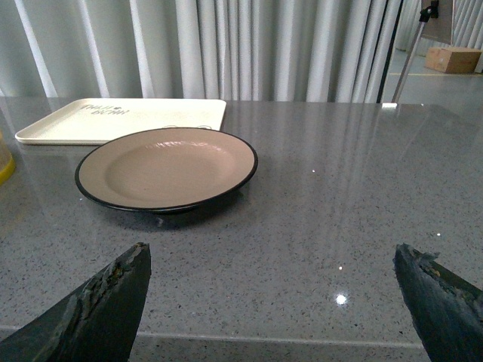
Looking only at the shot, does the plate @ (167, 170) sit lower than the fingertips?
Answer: No.
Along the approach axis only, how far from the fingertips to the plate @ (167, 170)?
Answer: Only counting the approach direction, the plate @ (167, 170) is forward of the fingertip plane by 29.6 cm.
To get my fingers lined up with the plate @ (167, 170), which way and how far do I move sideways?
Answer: To line the gripper up with the plate @ (167, 170), it needs to move 11.2 cm left.
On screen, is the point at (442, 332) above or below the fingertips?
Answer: The point at (442, 332) appears below the fingertips in the image.
